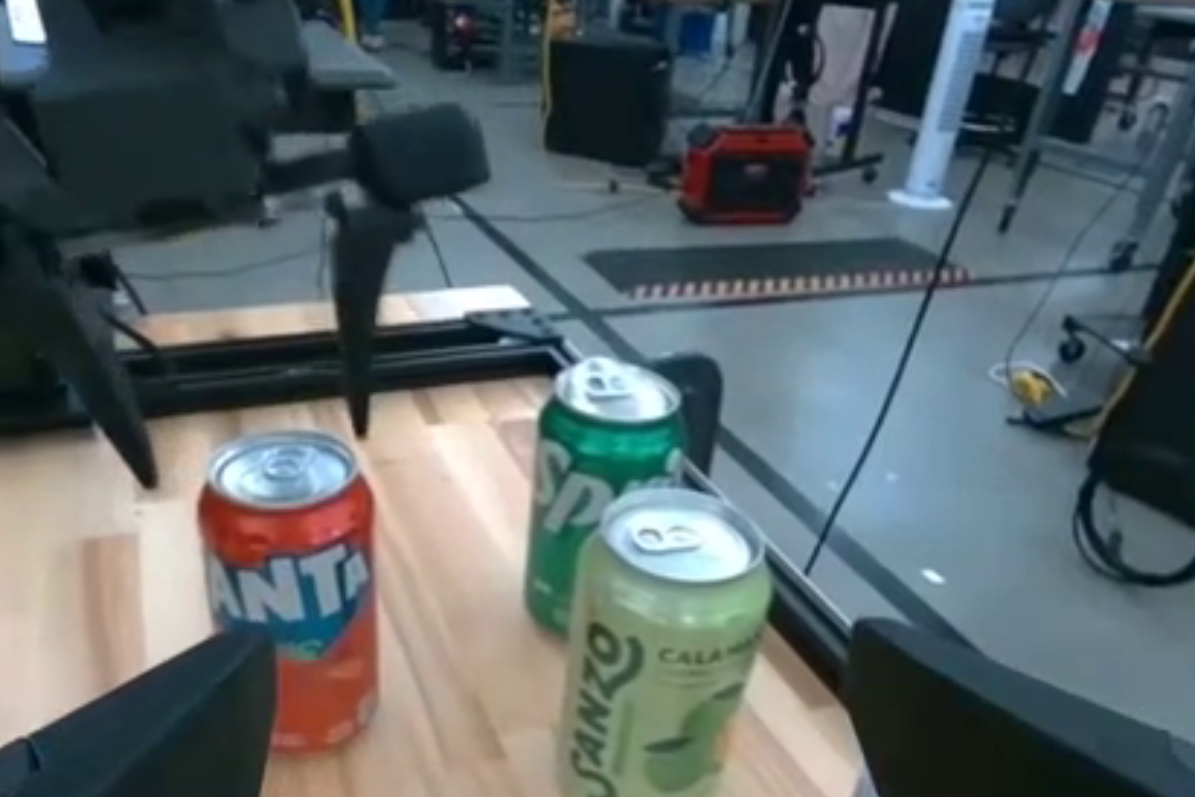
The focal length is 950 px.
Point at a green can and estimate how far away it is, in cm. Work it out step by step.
Pixel: (676, 589)
Edge pixels: (571, 644), (745, 679)
Span in the image = √((745 - 571)² + (679 - 644)²) = 177 px
Physical span ≈ 5.9 cm
Depth = focal length × physical span / span in the image = 950 × 5.9 / 177 = 31.7 cm
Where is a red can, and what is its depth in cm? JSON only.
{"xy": [289, 501], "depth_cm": 32.4}
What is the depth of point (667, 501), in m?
0.333
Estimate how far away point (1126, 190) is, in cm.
395.1
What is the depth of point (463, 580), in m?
0.490
